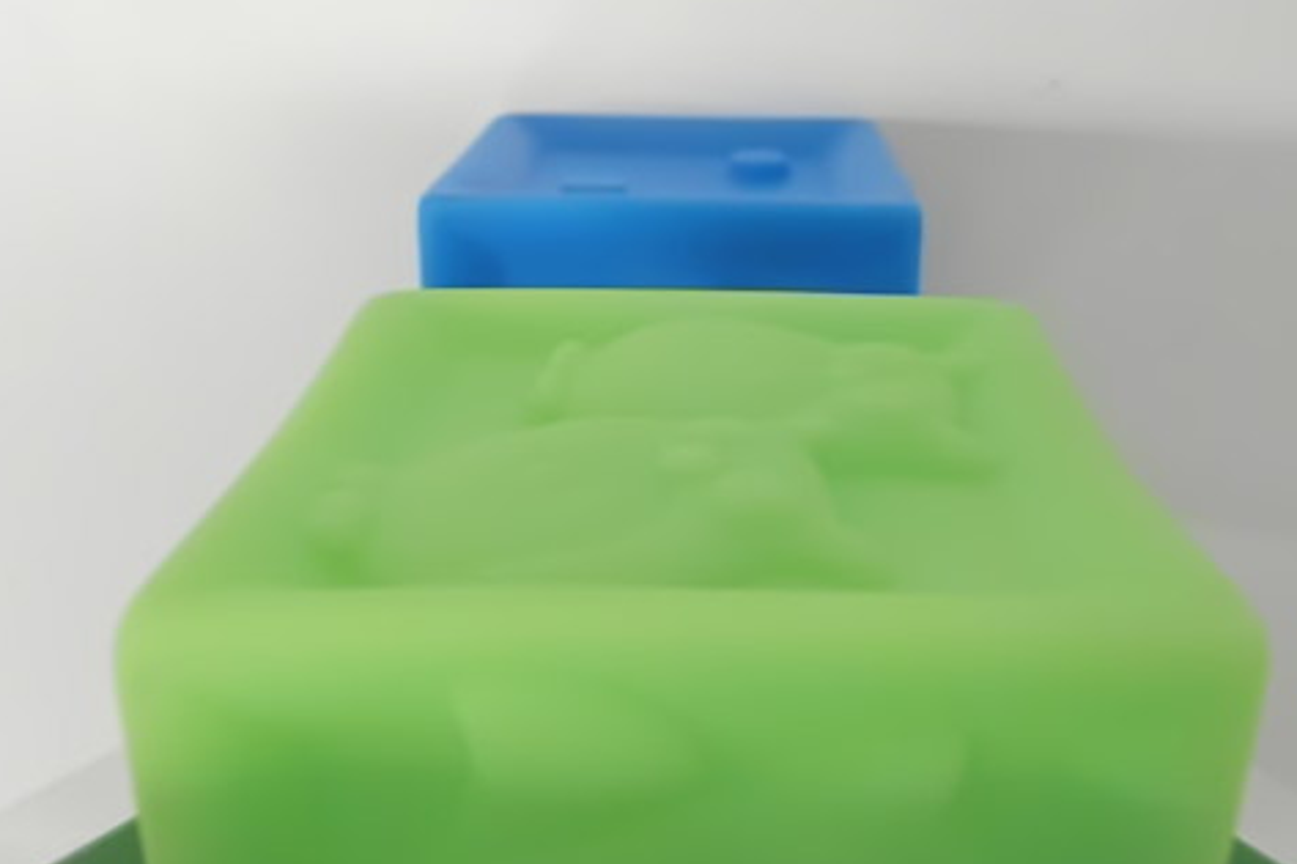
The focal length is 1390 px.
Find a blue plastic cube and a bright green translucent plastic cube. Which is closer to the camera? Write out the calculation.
Blue plastic cube: at (558, 201), depth ≈ 15.0 cm
Bright green translucent plastic cube: at (623, 621), depth ≈ 7.0 cm
Comparison: 7.0 < 15.0
Answer: bright green translucent plastic cube
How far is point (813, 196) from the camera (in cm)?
15.2
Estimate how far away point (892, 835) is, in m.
0.074
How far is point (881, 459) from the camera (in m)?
0.086
